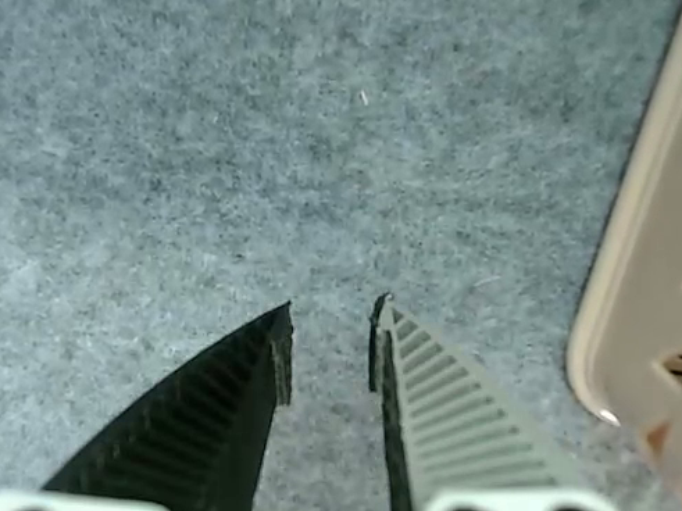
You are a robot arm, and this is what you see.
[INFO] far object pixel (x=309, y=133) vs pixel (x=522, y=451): pixel (x=309, y=133)
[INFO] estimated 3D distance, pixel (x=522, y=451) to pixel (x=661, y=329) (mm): 42
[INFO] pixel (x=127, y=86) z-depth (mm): 125
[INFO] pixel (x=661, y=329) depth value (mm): 116
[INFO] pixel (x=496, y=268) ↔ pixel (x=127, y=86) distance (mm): 87
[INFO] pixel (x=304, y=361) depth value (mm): 144
